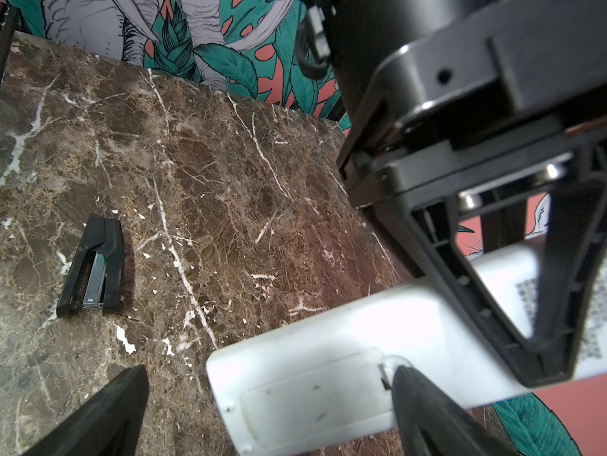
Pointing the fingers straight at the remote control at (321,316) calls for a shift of 24mm right and 9mm up.
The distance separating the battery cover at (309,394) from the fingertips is 21mm.
